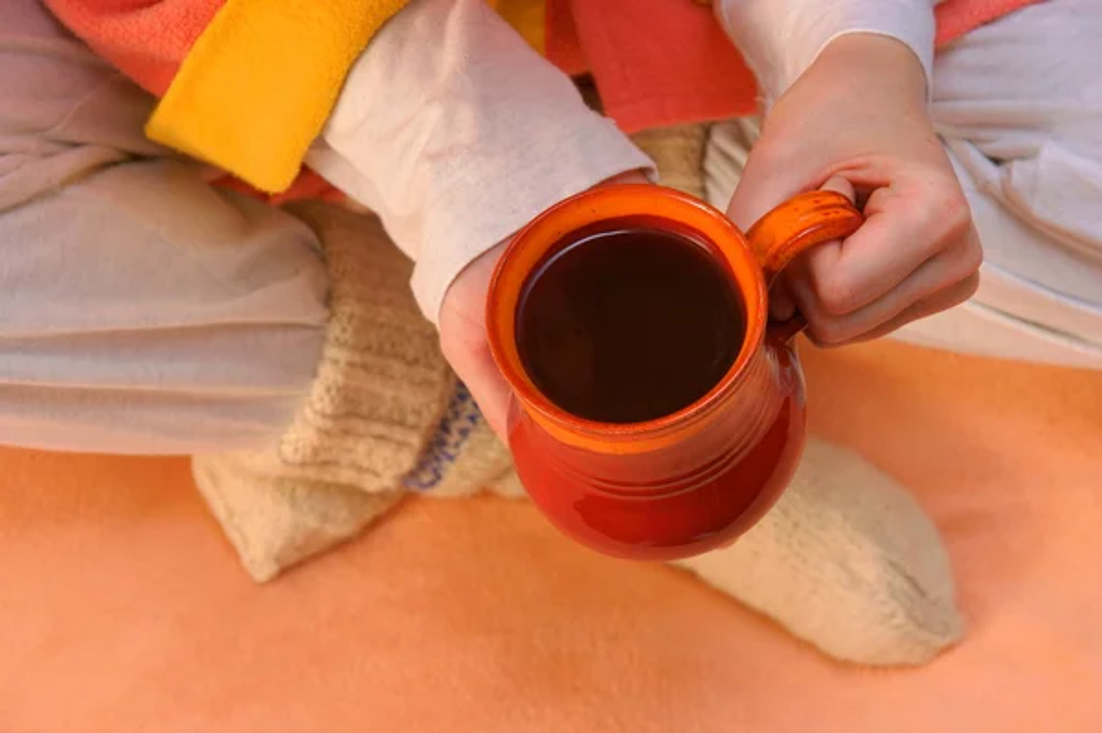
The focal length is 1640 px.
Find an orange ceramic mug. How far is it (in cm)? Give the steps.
Location: (697, 439)
Edges: (616, 553), (719, 212)
Size in the image = √((719 - 616)² + (553 - 212)²) = 356 px
Physical size ≈ 11.1 cm
Distance from the camera = focal length × physical size / size in the image = 1640 × 11.1 / 356 = 51.1 cm
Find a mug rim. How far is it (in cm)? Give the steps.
Location: (599, 214)
Edges: (485, 324), (757, 261)
Size in the image = √((757 - 485)² + (324 - 261)²) = 279 px
Physical size ≈ 8.5 cm
Distance from the camera = focal length × physical size / size in the image = 1640 × 8.5 / 279 = 50.0 cm
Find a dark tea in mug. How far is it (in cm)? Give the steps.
Location: (629, 322)
Edges: (517, 342), (741, 300)
Size in the image = √((741 - 517)² + (342 - 300)²) = 228 px
Physical size ≈ 7.1 cm
Distance from the camera = focal length × physical size / size in the image = 1640 × 7.1 / 228 = 51.1 cm
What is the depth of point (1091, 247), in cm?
68.5
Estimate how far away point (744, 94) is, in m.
0.745
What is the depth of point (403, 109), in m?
0.629
